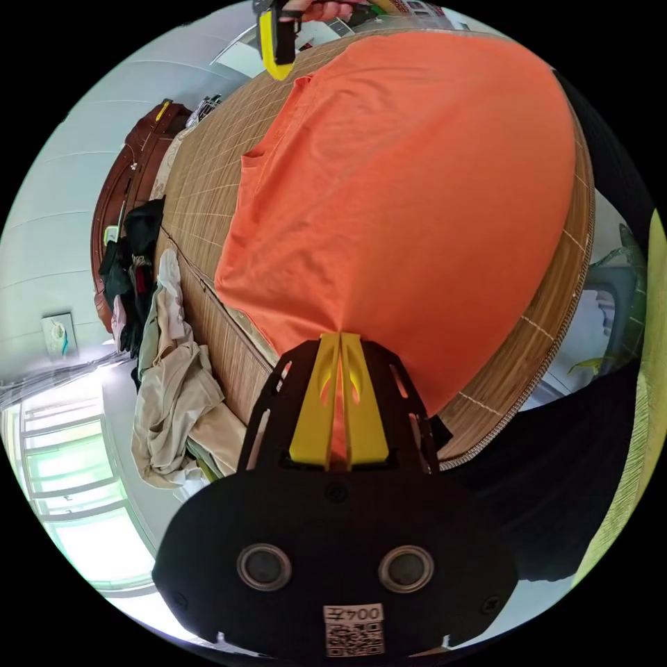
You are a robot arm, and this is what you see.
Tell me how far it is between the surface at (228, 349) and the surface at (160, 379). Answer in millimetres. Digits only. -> 238
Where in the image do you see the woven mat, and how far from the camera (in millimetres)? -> (209, 181), 437 mm
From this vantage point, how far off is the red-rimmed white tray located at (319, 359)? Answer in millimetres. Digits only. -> no red-rimmed white tray in this image
